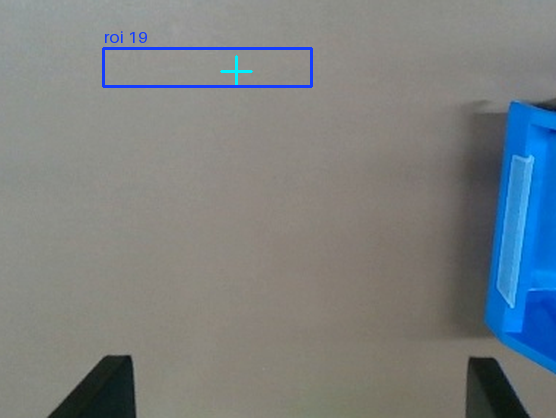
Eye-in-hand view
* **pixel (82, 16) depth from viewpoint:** 55.4cm
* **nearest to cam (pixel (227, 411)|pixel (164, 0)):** Pixel (164, 0)
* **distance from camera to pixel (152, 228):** 62.8cm
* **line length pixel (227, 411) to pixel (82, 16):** 47.3cm
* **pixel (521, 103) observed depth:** 51.1cm
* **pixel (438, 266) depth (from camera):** 61.5cm
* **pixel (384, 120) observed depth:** 56.3cm
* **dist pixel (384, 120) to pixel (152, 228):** 27.3cm
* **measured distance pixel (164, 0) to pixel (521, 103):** 35.4cm
